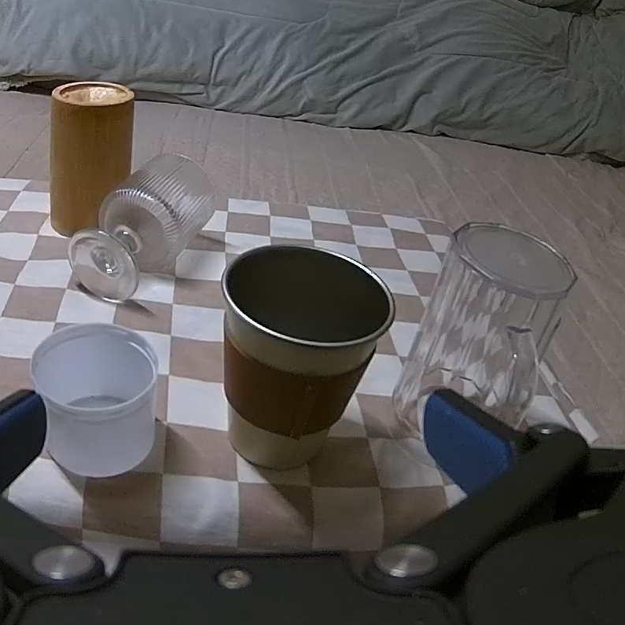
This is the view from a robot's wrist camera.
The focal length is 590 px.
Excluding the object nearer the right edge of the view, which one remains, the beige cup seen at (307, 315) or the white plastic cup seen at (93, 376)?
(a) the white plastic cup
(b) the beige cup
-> (a) the white plastic cup
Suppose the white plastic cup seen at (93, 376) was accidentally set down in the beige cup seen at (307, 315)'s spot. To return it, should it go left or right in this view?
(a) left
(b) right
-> (a) left
